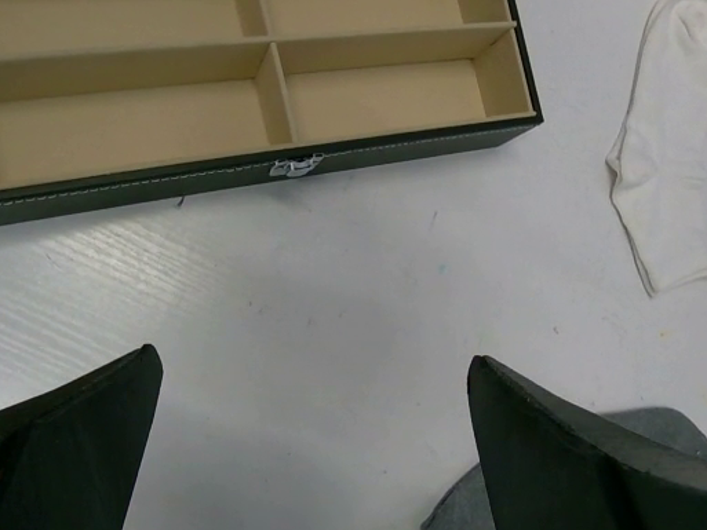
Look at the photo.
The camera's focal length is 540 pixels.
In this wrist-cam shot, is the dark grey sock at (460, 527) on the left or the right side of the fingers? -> Right
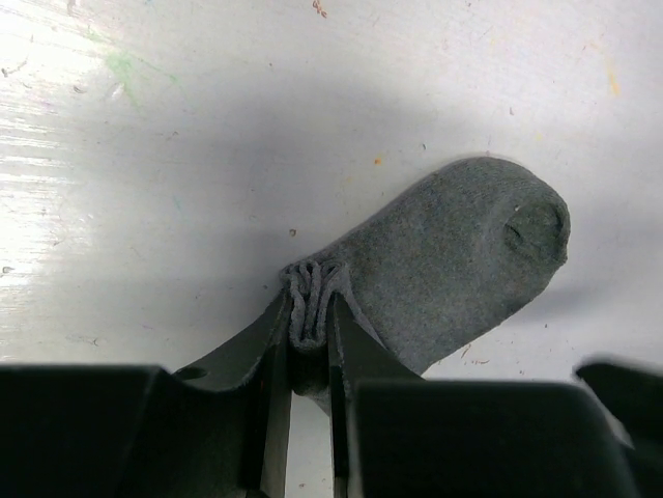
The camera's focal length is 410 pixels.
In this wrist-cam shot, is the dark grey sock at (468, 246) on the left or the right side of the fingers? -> Right
